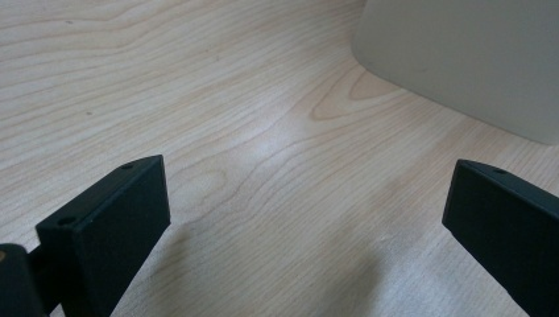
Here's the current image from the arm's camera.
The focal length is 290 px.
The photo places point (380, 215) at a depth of one hundred twenty-one millimetres.
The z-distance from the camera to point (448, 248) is one hundred seventeen millimetres.
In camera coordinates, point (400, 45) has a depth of one hundred fifty-five millimetres.
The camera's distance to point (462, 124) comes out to one hundred fifty-nine millimetres.
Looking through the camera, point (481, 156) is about one hundred forty-nine millimetres away.
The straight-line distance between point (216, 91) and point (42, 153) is seventy-seven millimetres.
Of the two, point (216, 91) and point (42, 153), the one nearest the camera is point (42, 153).
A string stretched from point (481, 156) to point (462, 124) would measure twenty-one millimetres.
